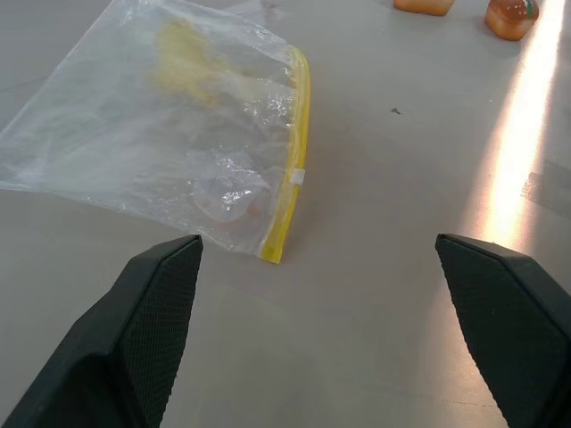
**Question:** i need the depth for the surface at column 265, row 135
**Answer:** 20 cm

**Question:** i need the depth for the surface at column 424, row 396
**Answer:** 13 cm

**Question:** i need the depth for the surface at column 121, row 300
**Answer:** 6 cm

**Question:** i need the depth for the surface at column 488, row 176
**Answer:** 23 cm

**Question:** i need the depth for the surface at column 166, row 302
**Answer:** 7 cm

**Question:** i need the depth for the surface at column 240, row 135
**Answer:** 20 cm

